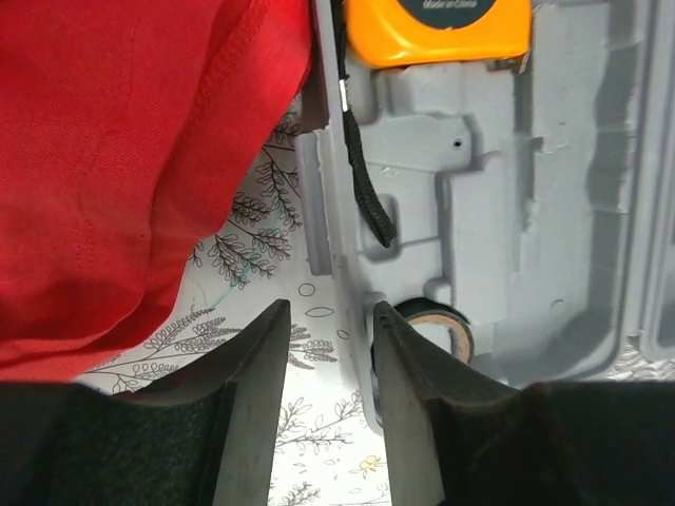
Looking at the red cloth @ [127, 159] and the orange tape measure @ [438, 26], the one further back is the orange tape measure.
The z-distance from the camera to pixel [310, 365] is 17 centimeters.
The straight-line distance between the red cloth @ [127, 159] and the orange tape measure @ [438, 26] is 9 centimeters.
